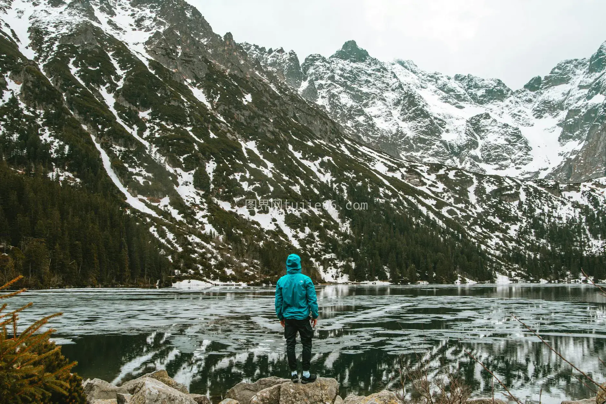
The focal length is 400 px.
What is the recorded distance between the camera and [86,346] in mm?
21062

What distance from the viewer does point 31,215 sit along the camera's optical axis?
77.4 m

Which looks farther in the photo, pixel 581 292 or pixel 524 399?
pixel 581 292

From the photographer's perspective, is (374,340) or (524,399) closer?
(524,399)

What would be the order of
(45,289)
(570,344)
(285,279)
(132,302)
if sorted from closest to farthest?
(285,279) → (570,344) → (132,302) → (45,289)

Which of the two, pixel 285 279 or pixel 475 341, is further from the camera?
pixel 475 341

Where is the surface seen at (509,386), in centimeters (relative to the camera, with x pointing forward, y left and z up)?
(1512, -789, -705)

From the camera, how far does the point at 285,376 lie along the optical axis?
633 inches

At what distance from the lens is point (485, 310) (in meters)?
39.2

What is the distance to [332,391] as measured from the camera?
10852 mm

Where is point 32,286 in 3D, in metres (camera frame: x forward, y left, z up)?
(64.94, 44.53, -13.83)

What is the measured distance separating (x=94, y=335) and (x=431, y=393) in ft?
65.2

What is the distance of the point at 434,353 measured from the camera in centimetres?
1950

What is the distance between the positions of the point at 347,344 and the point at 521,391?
32.0 ft

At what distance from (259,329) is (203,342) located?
5.31 m

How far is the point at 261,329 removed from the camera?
2708 centimetres

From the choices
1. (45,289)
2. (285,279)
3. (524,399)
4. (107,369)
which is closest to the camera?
(285,279)

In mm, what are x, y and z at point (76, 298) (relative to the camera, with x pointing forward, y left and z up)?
(48781, 27997, -11939)

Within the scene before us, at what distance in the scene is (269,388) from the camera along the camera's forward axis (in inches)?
411

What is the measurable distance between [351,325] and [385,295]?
3721 cm

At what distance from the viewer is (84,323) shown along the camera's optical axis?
93.5 ft

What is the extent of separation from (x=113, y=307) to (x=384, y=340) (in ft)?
96.1

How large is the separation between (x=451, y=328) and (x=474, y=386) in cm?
1254
